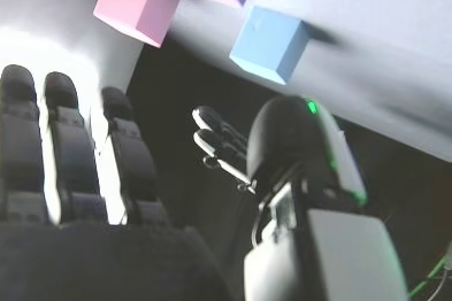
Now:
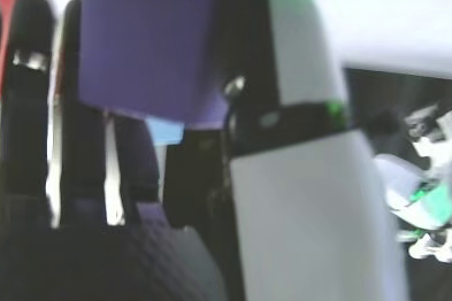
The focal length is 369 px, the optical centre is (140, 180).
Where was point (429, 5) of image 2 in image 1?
out of view
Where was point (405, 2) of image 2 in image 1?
out of view
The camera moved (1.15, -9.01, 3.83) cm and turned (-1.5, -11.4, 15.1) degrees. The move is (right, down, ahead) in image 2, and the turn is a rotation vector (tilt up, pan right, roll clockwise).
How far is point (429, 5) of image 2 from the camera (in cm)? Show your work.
Match in image 1: out of view, so can't triangulate
Estimated depth ≈ 13.2 cm
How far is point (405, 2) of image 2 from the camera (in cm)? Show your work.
Match in image 1: out of view, so can't triangulate
Estimated depth ≈ 13.4 cm
